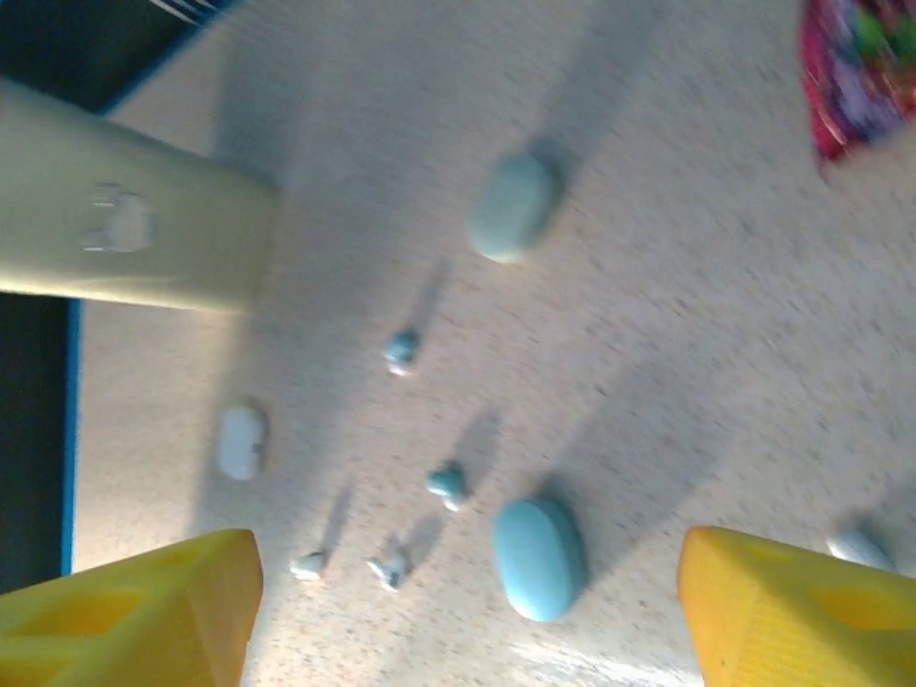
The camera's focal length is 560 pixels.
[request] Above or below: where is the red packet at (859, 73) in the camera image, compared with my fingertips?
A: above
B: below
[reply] A
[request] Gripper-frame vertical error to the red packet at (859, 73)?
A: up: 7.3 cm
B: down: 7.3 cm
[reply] A
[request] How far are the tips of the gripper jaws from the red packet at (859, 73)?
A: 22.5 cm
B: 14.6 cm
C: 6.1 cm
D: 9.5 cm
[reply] A
